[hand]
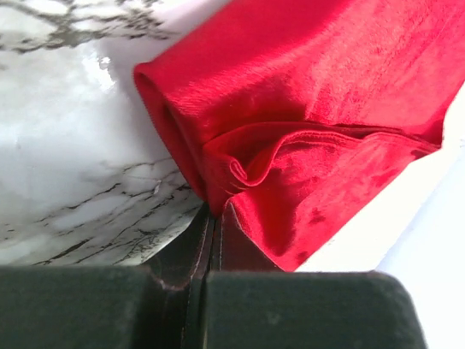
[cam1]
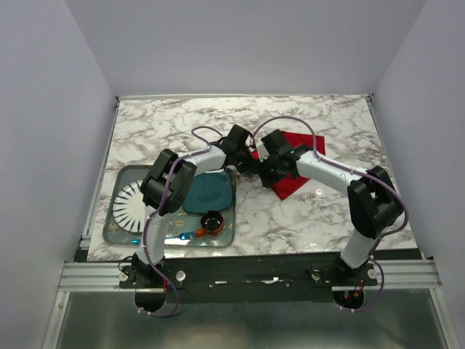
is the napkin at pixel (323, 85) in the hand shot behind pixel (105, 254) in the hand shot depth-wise Yes.
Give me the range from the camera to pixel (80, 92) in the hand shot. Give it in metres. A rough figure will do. Looks like 0.08 m.
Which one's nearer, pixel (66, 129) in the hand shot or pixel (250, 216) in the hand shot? pixel (66, 129) in the hand shot
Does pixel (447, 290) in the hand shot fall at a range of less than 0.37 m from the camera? No.
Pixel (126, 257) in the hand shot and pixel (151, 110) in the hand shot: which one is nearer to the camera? Pixel (151, 110) in the hand shot is nearer the lens.
